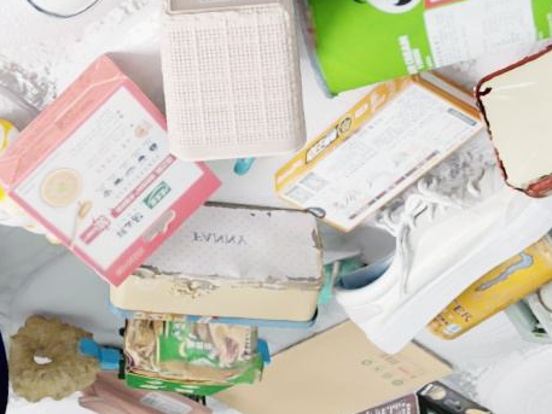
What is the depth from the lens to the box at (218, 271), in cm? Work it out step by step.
Edges: (111, 288), (319, 305)
Actual span across the line of sight ≈ 16.5 cm
Apparent span = sqrt((319 - 111)^2 + (305 - 288)^2) = 209 px
Focal length ≈ 1110 px
Depth = focal length * actual span / apparent span = 1110 * 16.5 / 209 = 87.6 cm
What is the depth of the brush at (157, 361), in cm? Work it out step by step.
Edges: (8, 358), (270, 358)
Actual span across the line of sight ≈ 24.0 cm
Apparent span = 270 - 8 = 262 px
Depth = focal length * actual span / apparent span = 1110 * 24.0 / 262 = 101.7 cm
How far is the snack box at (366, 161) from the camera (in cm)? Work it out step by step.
Edges: (296, 207), (455, 84)
Actual span across the line of sight ≈ 14.8 cm
Apparent span = sqrt((455 - 296)^2 + (207 - 84)^2) = 201 px
Depth = focal length * actual span / apparent span = 1110 * 14.8 / 201 = 81.7 cm
